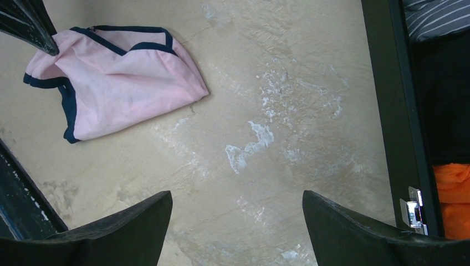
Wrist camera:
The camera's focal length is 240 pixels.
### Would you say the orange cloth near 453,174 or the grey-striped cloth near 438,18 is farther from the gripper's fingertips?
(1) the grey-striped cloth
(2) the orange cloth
1

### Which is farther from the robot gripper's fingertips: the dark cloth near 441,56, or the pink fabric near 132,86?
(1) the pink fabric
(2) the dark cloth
1

